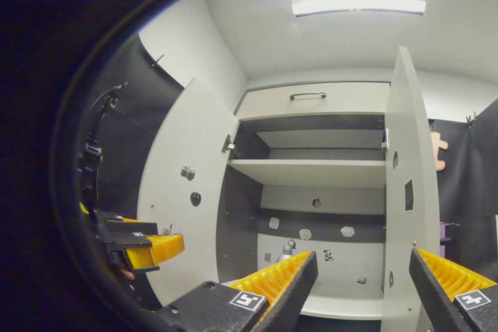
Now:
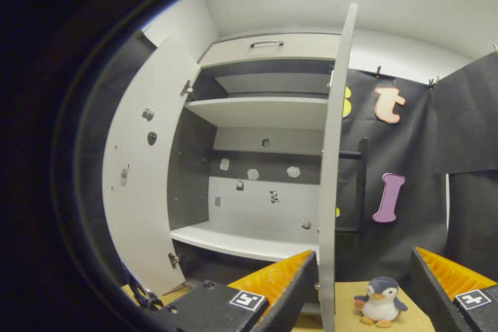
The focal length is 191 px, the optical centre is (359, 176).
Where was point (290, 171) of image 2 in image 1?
[344, 231]
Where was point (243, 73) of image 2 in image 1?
[286, 129]
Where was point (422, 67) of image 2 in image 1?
[459, 104]
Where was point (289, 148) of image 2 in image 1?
[342, 207]
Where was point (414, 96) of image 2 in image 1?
[454, 137]
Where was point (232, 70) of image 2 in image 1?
[274, 125]
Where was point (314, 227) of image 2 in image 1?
[371, 284]
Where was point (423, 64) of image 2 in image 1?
[459, 100]
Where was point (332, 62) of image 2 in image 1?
[381, 116]
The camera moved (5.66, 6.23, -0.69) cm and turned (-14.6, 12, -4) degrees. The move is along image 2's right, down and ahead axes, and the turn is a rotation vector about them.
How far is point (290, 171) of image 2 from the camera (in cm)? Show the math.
In image 1: (344, 231)
Lens distortion: too large to triangulate
Depth by eye ≈ 68.2 cm
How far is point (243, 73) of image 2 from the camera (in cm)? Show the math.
In image 1: (286, 129)
Lens distortion: too large to triangulate
Depth by eye ≈ 47.4 cm
